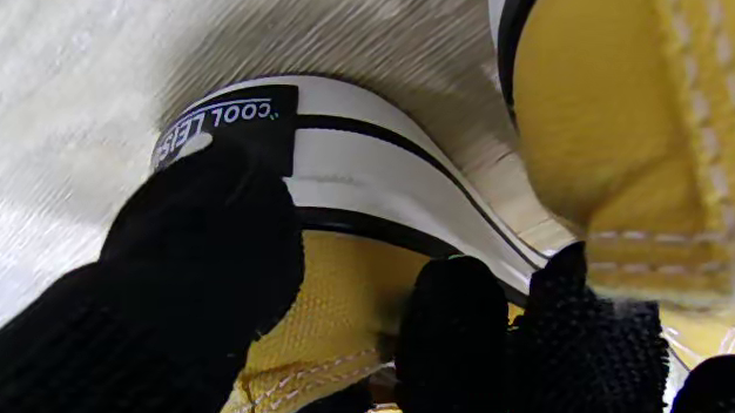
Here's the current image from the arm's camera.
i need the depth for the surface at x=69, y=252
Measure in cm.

20.1 cm

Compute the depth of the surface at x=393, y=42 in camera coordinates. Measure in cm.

11.7 cm

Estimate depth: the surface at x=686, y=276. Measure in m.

0.048 m

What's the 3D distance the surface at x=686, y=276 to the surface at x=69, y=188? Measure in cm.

15.2 cm

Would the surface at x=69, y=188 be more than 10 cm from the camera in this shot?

Yes

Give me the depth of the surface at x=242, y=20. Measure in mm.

114 mm

